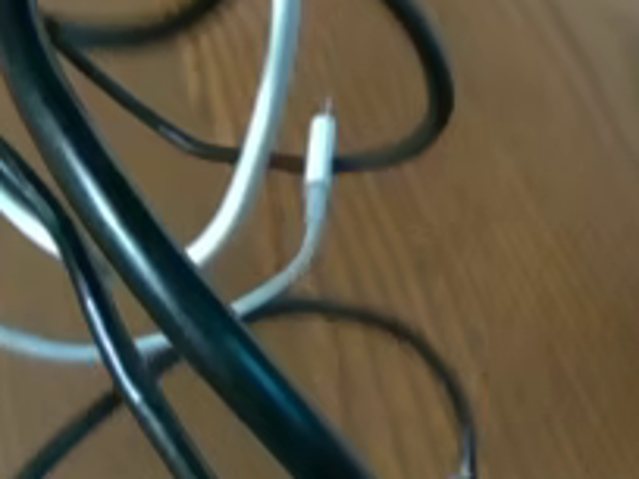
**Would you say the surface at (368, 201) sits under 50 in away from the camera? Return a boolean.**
true

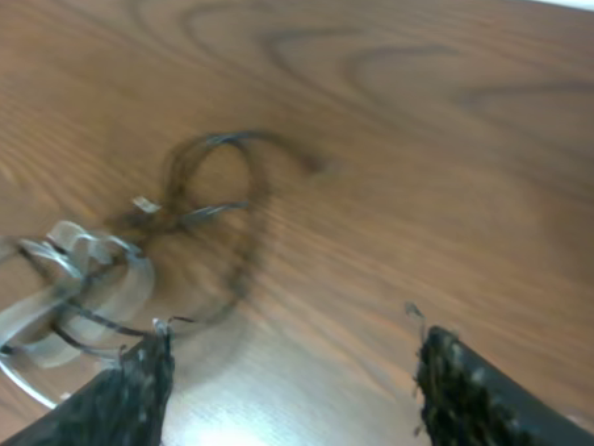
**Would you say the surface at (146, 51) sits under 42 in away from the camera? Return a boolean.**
true

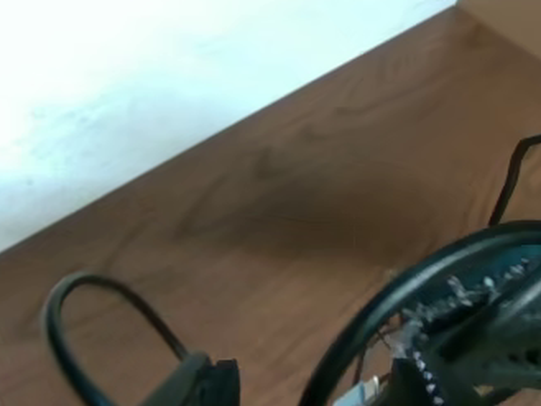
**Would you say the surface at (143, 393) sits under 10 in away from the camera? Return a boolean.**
false

